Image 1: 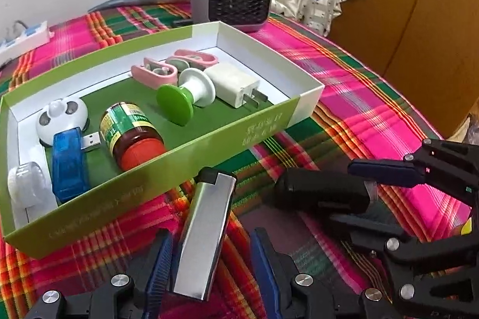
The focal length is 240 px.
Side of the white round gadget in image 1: left.
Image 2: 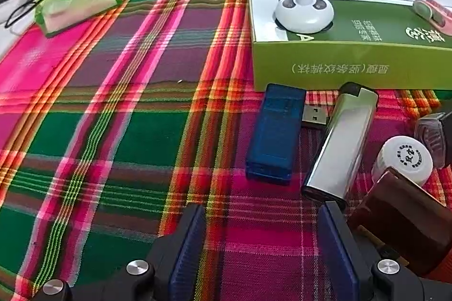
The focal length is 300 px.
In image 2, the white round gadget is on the right.
